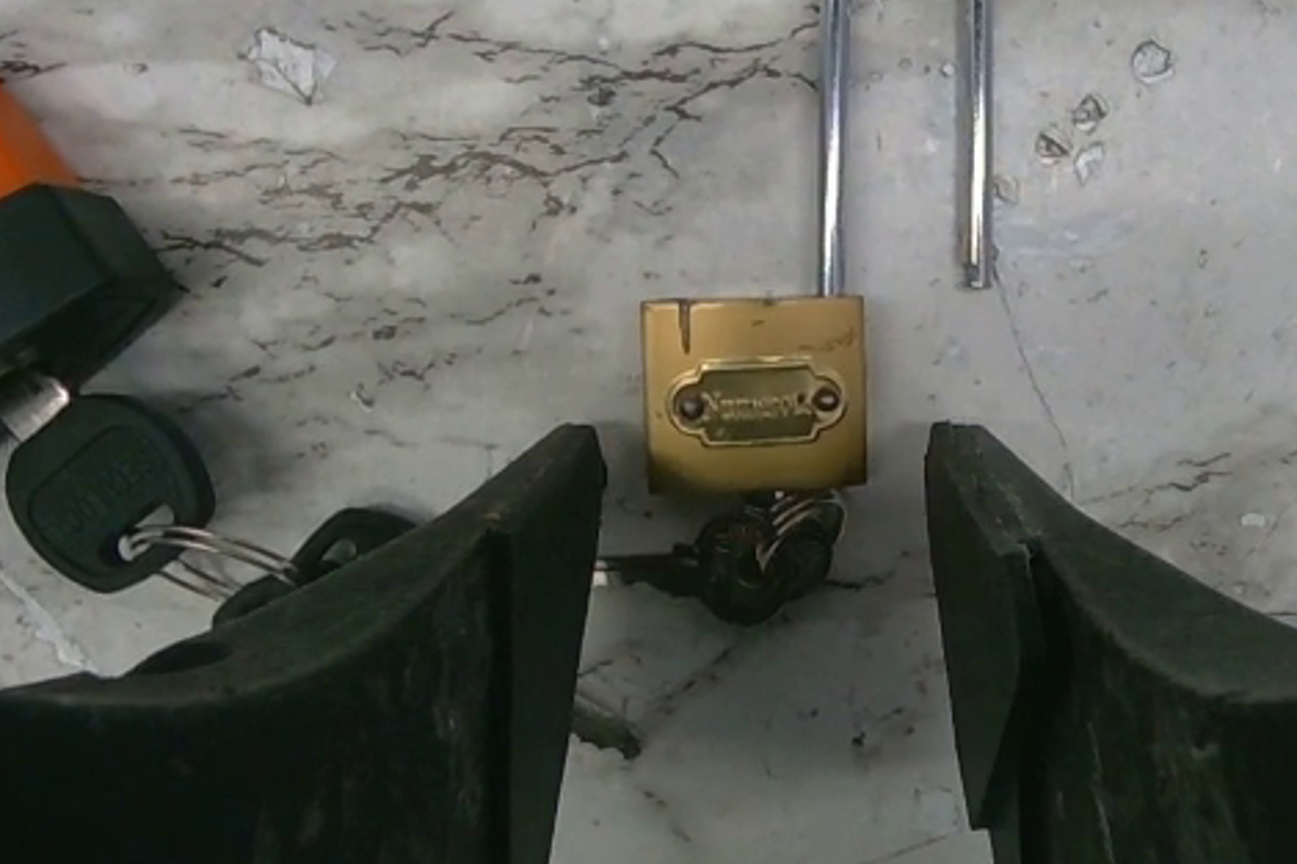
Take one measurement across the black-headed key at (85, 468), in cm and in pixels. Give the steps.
Real size ≈ 3.0 cm
Edge pixels: (8, 391), (176, 558)
Size in pixels = √((176 − 8)² + (558 − 391)²) = 237 px
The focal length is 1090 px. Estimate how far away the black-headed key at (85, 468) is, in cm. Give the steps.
Depth = focal length × real size ÷ size in pixels = 1090 × 3.0 ÷ 237 = 13.8 cm
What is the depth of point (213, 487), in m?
0.151
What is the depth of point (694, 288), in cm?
15.3
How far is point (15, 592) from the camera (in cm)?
15.1
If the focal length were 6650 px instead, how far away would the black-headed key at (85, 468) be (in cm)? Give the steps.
Depth = focal length × real size ÷ size in pixels = 6650 × 3.0 ÷ 237 = 84.2 cm
